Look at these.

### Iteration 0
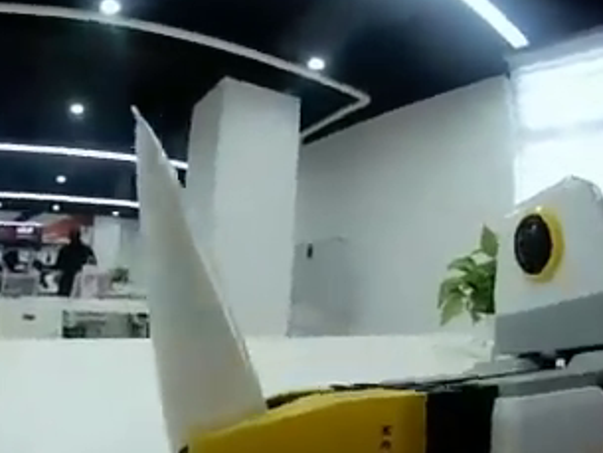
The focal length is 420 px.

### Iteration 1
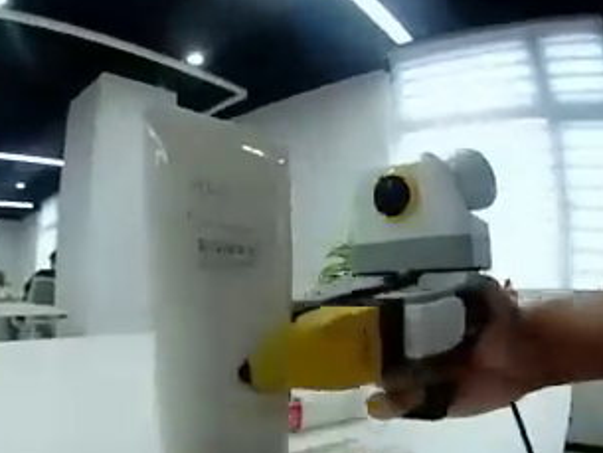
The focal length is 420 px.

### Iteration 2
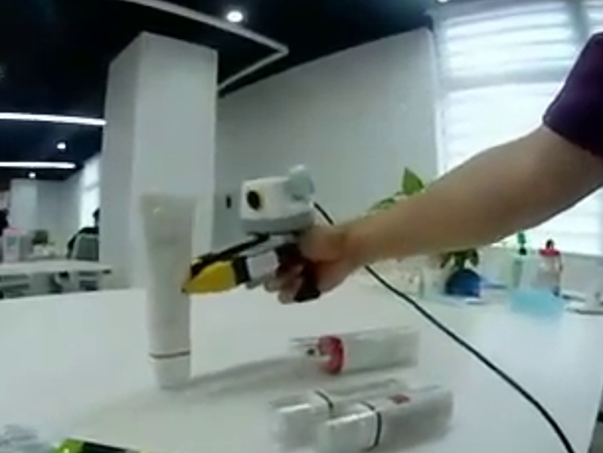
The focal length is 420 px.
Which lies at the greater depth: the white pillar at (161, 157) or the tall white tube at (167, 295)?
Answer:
the white pillar
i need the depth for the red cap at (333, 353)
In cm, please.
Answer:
43 cm
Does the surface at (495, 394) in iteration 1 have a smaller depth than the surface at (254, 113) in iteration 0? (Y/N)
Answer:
Y
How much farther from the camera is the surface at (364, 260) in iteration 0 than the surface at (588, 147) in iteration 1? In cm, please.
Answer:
144 cm
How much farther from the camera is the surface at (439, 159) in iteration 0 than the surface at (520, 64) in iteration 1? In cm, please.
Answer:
69 cm
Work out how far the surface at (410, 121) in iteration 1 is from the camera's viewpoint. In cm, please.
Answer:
272 cm
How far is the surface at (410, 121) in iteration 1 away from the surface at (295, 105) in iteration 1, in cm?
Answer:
103 cm
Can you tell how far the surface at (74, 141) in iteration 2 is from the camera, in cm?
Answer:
475 cm
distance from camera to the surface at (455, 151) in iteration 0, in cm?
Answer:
286 cm
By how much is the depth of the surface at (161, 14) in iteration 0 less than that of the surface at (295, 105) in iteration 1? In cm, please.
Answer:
84 cm
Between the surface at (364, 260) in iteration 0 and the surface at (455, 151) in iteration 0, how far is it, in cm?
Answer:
118 cm
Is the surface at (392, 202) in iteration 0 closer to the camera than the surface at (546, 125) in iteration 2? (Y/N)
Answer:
N
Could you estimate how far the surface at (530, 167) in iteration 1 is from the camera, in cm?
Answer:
222 cm
